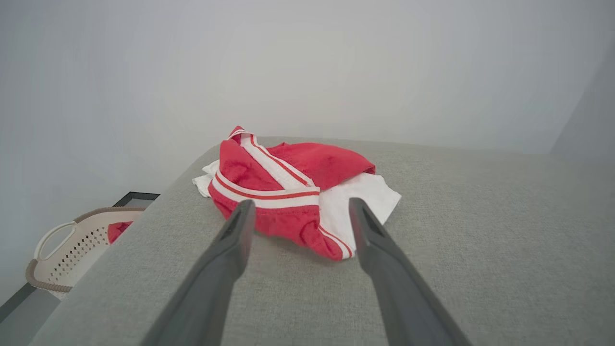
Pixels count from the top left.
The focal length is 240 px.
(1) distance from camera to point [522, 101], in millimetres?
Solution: 573
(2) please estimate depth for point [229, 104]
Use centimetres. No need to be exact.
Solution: 63
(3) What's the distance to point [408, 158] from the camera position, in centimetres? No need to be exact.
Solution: 37
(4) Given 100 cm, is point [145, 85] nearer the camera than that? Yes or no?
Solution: yes
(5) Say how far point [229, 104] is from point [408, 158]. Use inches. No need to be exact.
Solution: 18
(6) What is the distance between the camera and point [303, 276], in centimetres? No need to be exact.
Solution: 21
